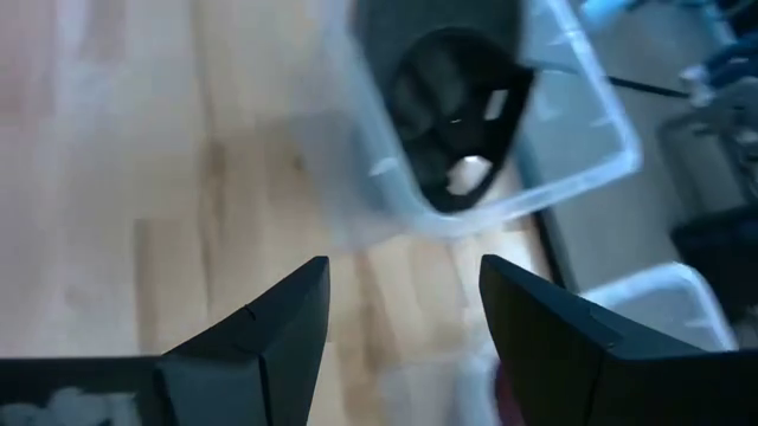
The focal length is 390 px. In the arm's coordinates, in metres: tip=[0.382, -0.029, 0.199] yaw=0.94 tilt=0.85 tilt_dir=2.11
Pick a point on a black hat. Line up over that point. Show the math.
Black hat: at (461, 107)
Where the gripper would land: (277, 340)
Gap right in the picture ≈ 0.123 m
Gap up in the picture ≈ 0.193 m
Picture right, in the arm's axes = (cos(yaw), sin(yaw)) = (cos(0.94), sin(0.94)) = (0.590, 0.808)
Picture up, in the arm's axes = (-sin(yaw), cos(yaw)) = (-0.808, 0.590)
Move = gap right × picture right + gap up × picture up = 0.123 × (0.590, 0.808) + 0.193 × (-0.808, 0.590) = (-0.083, 0.213) m
New position = tip + move = (0.382, -0.029) + (-0.083, 0.213) = (0.299, 0.184) m
Distance to move = √((-0.083)² + 0.213²) = 0.229 m
Lined up before moving (within 0.02 m)? 0.229 ≥ 0.02, so no
